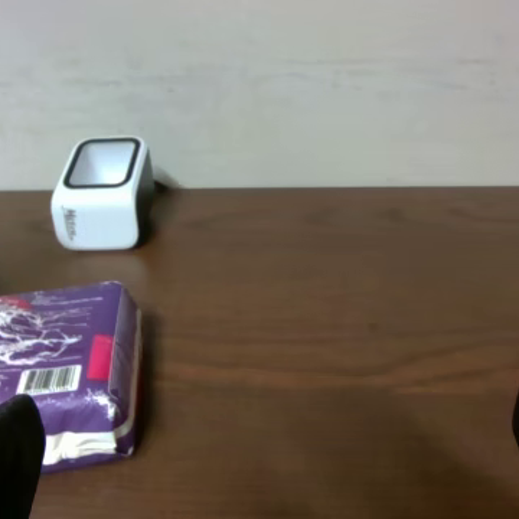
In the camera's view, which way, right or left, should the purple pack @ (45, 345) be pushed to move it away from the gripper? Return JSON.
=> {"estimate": "left"}
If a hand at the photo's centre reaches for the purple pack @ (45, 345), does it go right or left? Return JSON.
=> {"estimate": "left"}
